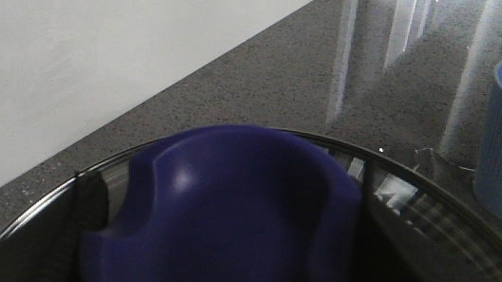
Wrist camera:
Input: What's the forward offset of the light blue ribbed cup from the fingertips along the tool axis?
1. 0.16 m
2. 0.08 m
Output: 1
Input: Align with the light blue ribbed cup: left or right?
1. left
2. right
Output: 2
